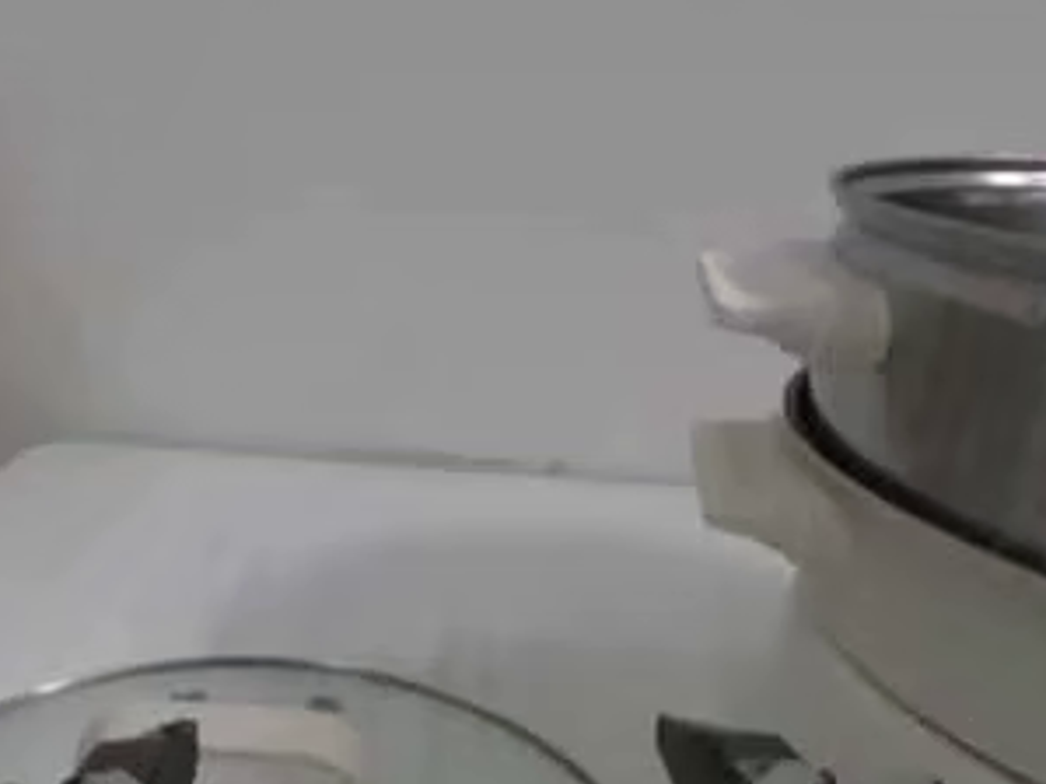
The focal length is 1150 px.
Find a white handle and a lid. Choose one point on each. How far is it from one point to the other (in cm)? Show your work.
White handle: at (785, 295), depth ≈ 31.5 cm
Lid: at (355, 761), depth ≈ 32.3 cm
Difference across the image ≈ 17.5 cm
Depth difference = 32.3 − 31.5 = 0.8 cm
Straight-line distance = √(difference across the image² + depth difference²) = √(17.5² + 0.8²) = 17.5 cm
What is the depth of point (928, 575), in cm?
29.0
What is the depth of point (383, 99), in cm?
64.4
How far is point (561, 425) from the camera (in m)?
0.701
